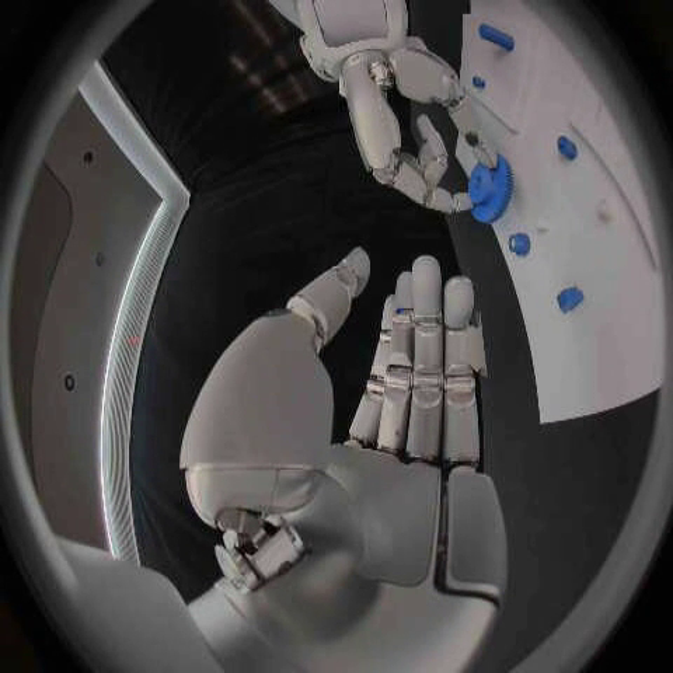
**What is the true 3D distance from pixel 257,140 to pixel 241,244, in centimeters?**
99.5 centimeters

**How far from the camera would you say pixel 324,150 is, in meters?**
1.030 meters

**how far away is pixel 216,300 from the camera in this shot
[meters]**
0.916 meters

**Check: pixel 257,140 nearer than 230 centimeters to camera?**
Yes

